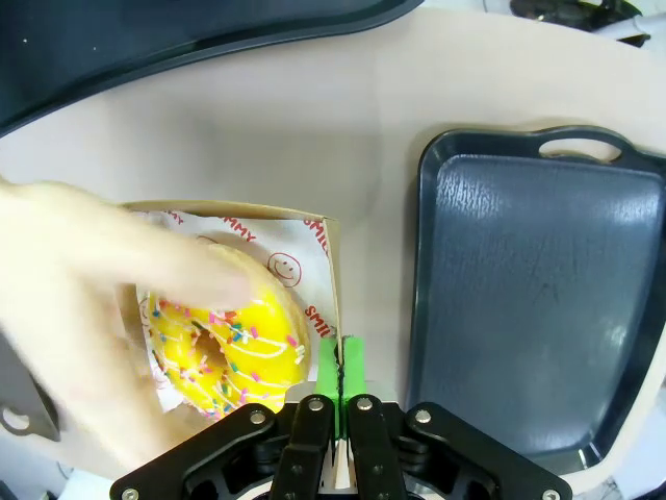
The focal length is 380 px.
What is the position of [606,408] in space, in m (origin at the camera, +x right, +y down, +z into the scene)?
(0.328, 0.184, 0.353)

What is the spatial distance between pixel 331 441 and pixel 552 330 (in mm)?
308

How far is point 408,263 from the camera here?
0.305 m

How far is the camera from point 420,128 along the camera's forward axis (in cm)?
27.3

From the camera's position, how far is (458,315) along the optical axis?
1.044 ft

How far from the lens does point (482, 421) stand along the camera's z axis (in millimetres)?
360

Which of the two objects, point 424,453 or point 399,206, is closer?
point 424,453

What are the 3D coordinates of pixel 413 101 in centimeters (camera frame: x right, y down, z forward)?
(5.7, -11.9, 26.7)

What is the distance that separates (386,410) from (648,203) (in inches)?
13.55

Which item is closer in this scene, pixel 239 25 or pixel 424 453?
pixel 424 453

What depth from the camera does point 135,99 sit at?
0.270 metres

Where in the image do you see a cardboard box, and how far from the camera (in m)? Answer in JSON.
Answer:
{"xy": [312, 234], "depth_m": 0.140}

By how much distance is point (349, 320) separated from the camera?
1.069ft

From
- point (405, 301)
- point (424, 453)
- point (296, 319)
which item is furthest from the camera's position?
point (405, 301)

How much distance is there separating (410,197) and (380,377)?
6.70 inches

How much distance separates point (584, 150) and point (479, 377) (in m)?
0.232

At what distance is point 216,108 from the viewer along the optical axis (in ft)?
0.891

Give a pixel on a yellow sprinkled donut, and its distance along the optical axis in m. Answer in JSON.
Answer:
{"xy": [237, 349], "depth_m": 0.145}

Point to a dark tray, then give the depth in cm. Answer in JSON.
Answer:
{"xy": [536, 302], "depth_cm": 31.1}

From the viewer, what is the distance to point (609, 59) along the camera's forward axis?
0.778ft
